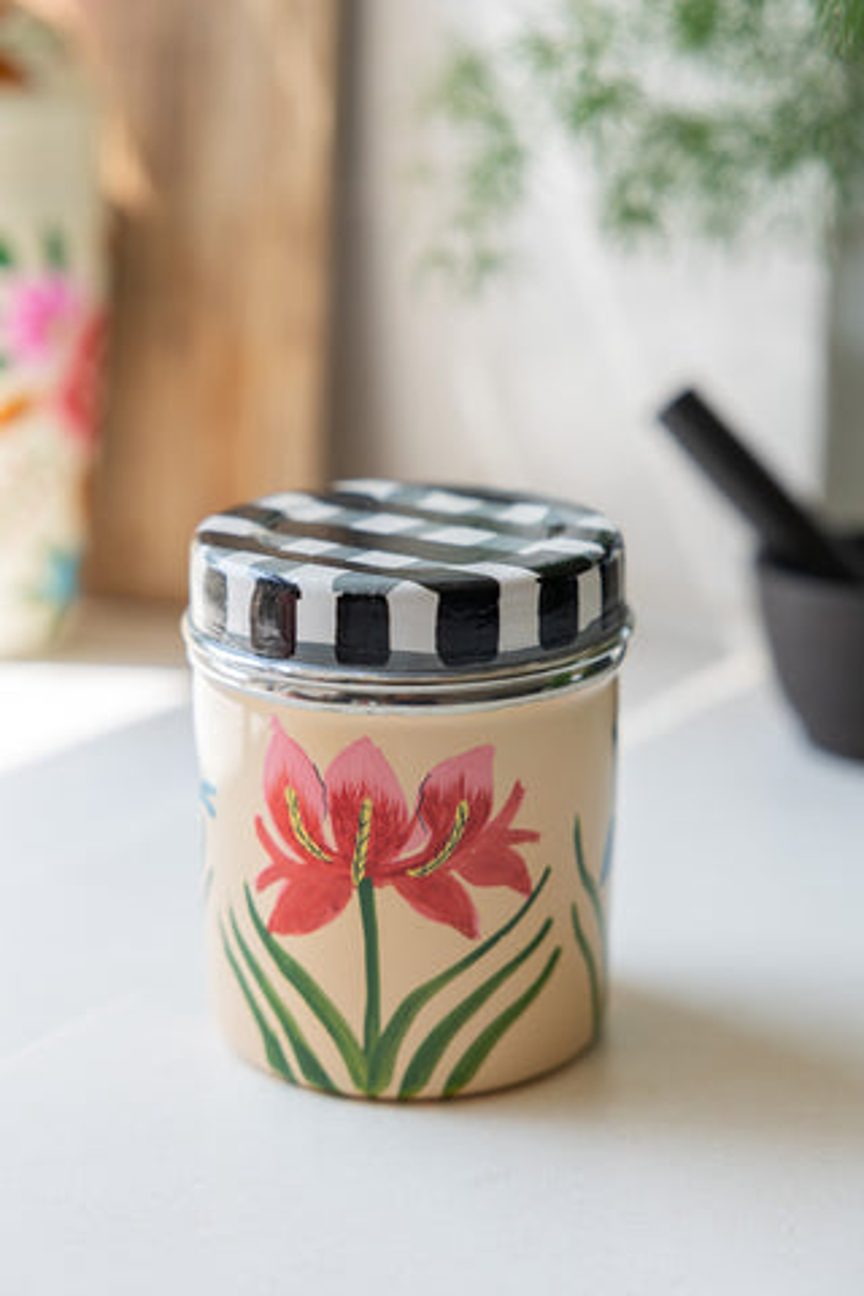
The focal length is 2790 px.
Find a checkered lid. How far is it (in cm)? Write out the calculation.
Location: (406, 581)
Edges: (195, 576), (622, 581)
Size in the image = √((622 - 195)² + (581 - 576)²) = 427 px
True size ≈ 8.7 cm
Depth = focal length × true size / size in the image = 2790 × 8.7 / 427 = 56.8 cm
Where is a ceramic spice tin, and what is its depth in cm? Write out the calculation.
Location: (409, 784)
Edges: (403, 487), (409, 1097)
Size in the image = √((409 - 403)² + (1097 - 487)²) = 610 px
True size ≈ 12.7 cm
Depth = focal length × true size / size in the image = 2790 × 12.7 / 610 = 58.1 cm
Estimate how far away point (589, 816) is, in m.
0.60
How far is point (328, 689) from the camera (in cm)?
56.3
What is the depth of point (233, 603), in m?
0.57
